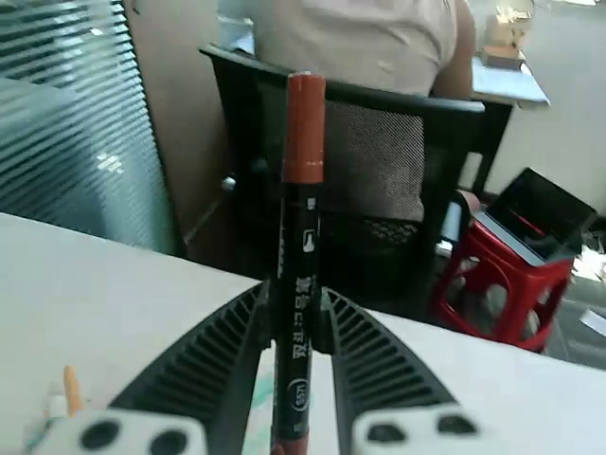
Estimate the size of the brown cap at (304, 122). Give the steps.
Physical span ≈ 3.1 cm
Edges: (302, 182), (306, 73)
Span in pixels = √((306 − 302)² + (182 − 73)²) = 109 px
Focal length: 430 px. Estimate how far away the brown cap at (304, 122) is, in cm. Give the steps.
Distance = focal length × physical span / span in pixels = 430 × 3.1 / 109 = 12.2 cm
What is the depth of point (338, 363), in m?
0.102
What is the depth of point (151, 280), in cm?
56.2
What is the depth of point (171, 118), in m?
1.072
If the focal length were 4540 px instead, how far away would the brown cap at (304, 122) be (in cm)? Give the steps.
Distance = focal length × physical span / span in pixels = 4540 × 3.1 / 109 = 129.1 cm
